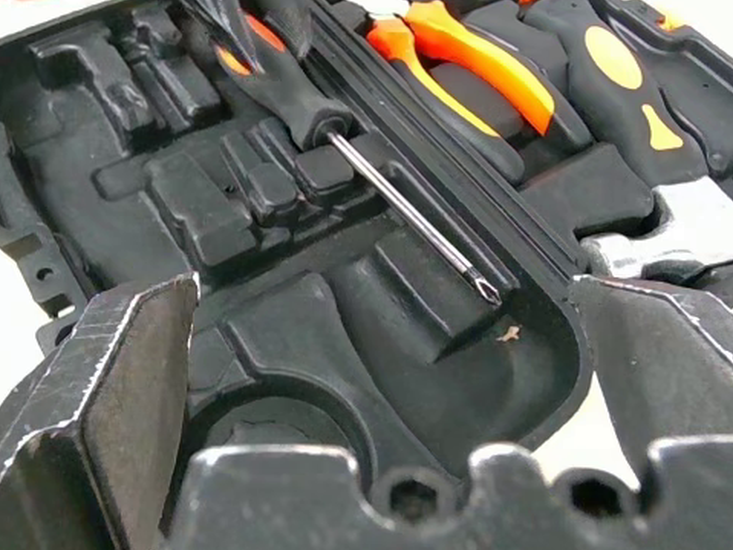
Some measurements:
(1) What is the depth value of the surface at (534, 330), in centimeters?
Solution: It's about 20.2 centimeters away.
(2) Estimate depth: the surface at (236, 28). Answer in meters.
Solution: The surface at (236, 28) sits about 0.219 meters away.
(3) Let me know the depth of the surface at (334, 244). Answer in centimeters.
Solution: That's 22.0 centimeters.
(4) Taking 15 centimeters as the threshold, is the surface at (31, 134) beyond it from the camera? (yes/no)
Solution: yes
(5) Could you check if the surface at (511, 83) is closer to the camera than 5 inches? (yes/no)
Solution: no
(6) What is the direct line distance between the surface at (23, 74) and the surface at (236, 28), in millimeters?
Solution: Approximately 101 millimeters.
